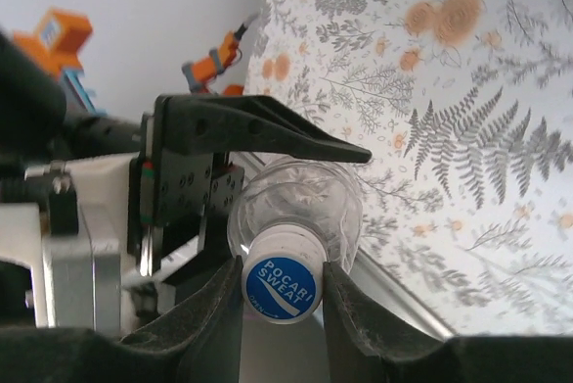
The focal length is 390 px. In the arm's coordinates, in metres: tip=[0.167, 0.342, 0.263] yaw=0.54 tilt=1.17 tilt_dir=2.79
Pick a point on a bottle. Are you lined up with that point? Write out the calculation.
Bottle: pixel (319, 206)
Where the gripper would land if lowered straight down: (561, 231)
Error right in the image ~ -0.017 m
Error up in the image ~ 0.023 m
Image right, in the arm's axes = (cos(yaw), sin(yaw)) = (cos(0.54), sin(0.54)) = (0.858, 0.514)
Image up, in the arm's axes = (-sin(yaw), cos(yaw)) = (-0.514, 0.858)
Move = error right * image right + error up * image up = -0.017 * (0.858, 0.514) + 0.023 * (-0.514, 0.858) = (-0.026, 0.011) m
Goal = tip + move = (0.167, 0.342) + (-0.026, 0.011) = (0.141, 0.353) m
Length of the move = sqrt((-0.026)**2 + 0.011**2) = 0.028 m
Lined up (within 0.02 m)? 0.028 >= 0.02, so no
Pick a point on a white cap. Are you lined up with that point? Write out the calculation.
White cap: pixel (282, 274)
Where the gripper would land if lowered straight down: (561, 231)
Error right in the image ~ 0.017 m (measured in the arm's xy plane; from this camera angle, the point appears left of the landing spot)
Error up in the image ~ 0.001 m
Image right, in the arm's axes = (cos(yaw), sin(yaw)) = (cos(0.54), sin(0.54)) = (0.858, 0.514)
Image up, in the arm's axes = (-sin(yaw), cos(yaw)) = (-0.514, 0.858)
Move = error right * image right + error up * image up = 0.017 * (0.858, 0.514) + 0.001 * (-0.514, 0.858) = (0.014, 0.010) m
Goal = tip + move = (0.167, 0.342) + (0.014, 0.010) = (0.181, 0.352) m
Length of the move = sqrt(0.014**2 + 0.010**2) = 0.017 m
Lined up (within 0.02 m)? 0.017 < 0.02, so yes
